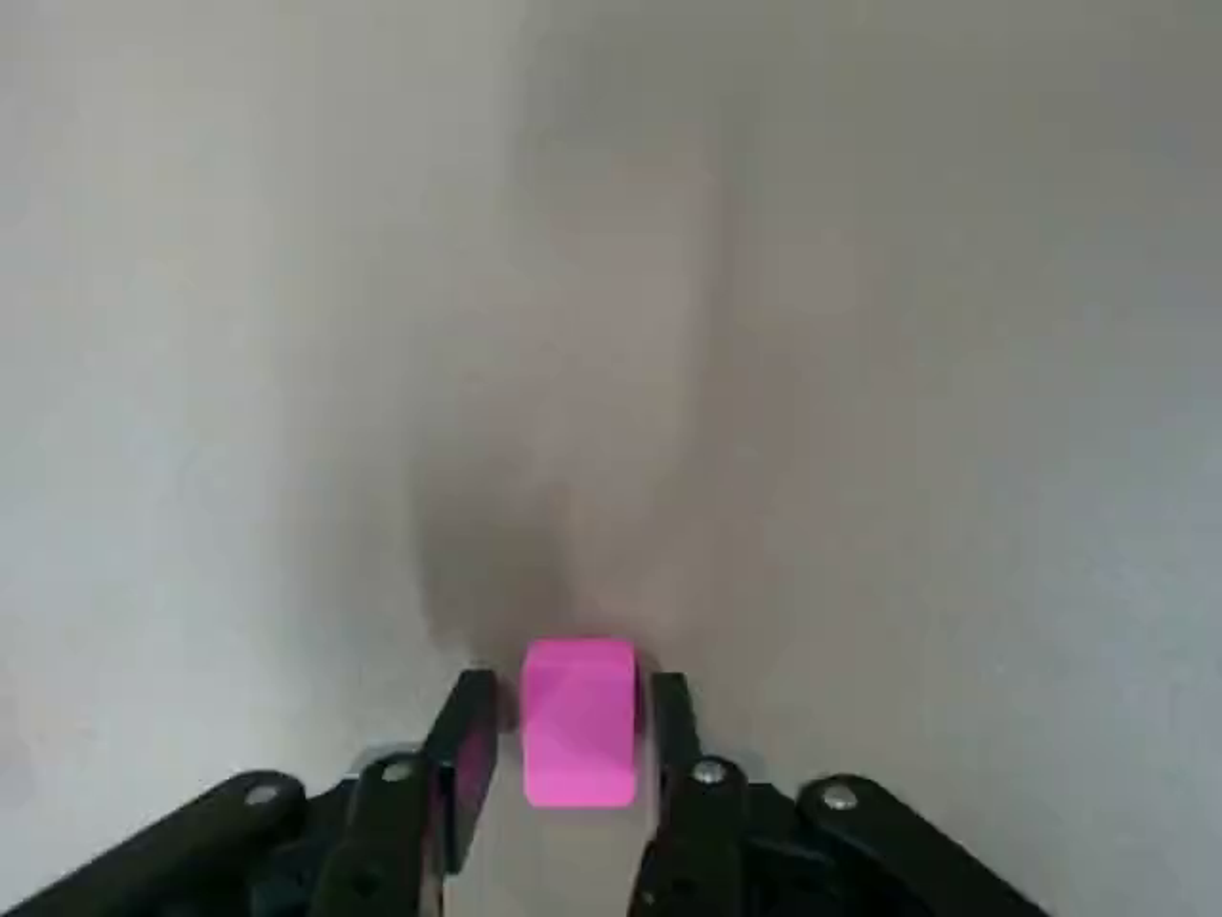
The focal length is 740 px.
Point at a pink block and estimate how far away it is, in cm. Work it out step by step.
Position in the image: (579, 682)
Edges: (578, 640), (578, 807)
Size in the image = 807 − 640 = 167 px
Actual size ≈ 3.4 cm
Distance = focal length × actual size ÷ size in the image = 740 × 3.4 ÷ 167 = 15.1 cm
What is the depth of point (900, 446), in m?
0.15
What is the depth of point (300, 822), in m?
0.10
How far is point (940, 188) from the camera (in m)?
0.14
